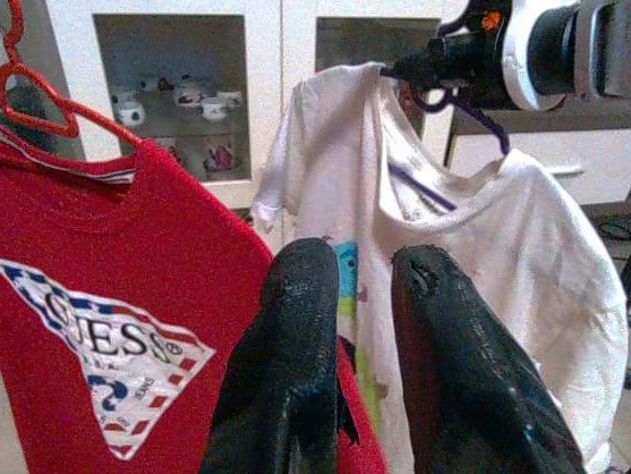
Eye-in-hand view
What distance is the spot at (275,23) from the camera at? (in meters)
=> 0.786
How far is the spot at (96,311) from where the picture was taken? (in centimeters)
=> 33.4
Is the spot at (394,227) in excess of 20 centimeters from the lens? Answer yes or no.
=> yes
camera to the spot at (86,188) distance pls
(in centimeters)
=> 28.9
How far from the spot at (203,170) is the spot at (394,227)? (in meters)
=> 0.639
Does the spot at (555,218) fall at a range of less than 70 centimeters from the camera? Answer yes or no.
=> yes
